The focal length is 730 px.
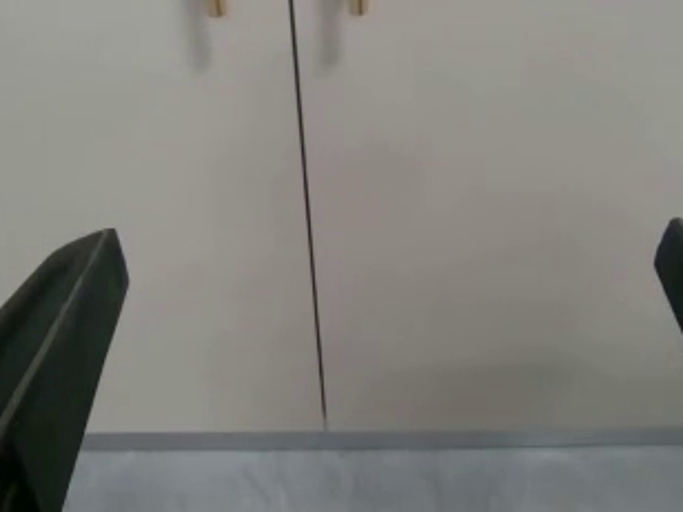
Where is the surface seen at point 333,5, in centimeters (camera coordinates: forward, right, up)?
(42.5, -0.5, 14.6)

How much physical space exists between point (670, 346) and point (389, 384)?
0.814 feet

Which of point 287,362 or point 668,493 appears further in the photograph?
point 668,493

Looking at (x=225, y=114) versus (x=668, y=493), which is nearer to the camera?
(x=225, y=114)

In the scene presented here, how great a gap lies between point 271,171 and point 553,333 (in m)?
0.282

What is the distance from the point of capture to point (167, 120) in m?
0.474

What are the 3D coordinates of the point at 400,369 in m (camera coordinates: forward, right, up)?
(0.641, 0.051, -0.100)

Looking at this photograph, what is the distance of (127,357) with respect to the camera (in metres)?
0.624

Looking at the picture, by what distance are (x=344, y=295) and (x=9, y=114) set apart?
273 millimetres

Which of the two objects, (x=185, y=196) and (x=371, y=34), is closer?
(x=371, y=34)

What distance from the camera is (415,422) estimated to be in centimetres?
69.2

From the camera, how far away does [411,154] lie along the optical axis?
1.620ft

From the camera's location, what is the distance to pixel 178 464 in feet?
2.553

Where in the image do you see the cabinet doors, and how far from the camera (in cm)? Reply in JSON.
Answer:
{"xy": [287, 138], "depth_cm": 48.5}

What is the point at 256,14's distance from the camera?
1.405ft

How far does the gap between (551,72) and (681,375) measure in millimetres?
348

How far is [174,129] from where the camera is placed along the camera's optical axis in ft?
1.568

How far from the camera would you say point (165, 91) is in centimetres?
46.0
